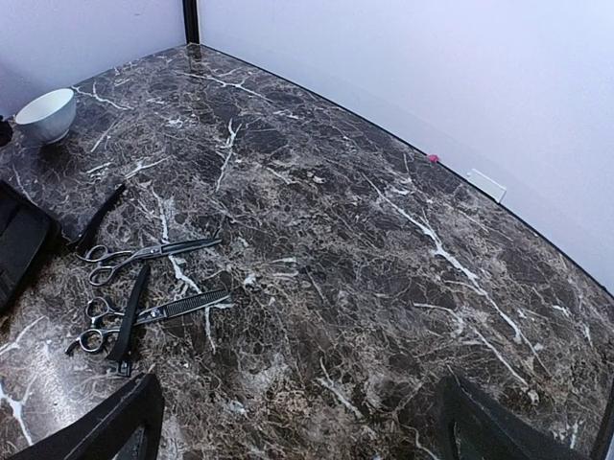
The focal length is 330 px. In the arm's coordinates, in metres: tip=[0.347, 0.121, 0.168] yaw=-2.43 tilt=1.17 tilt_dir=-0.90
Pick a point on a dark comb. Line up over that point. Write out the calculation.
Dark comb: pixel (135, 298)
Spot straight below the gripper: (284, 440)
Offset right in the image ≈ -0.139 m
Offset up in the image ≈ 0.112 m
Image right, in the arm's axes = (cos(yaw), sin(yaw)) = (cos(-2.43), sin(-2.43)) = (-0.757, -0.653)
Image up, in the arm's axes = (-sin(yaw), cos(yaw)) = (0.653, -0.757)
Move = offset right × image right + offset up × image up = -0.139 × (-0.757, -0.653) + 0.112 × (0.653, -0.757) = (0.178, 0.006) m
New position = tip + move = (0.347, 0.121) + (0.178, 0.006) = (0.525, 0.127) m
Distance to move = √(0.178² + 0.006²) = 0.178 m
Lined up to begin with (within 0.02 m)? 0.178 ≥ 0.02, so no
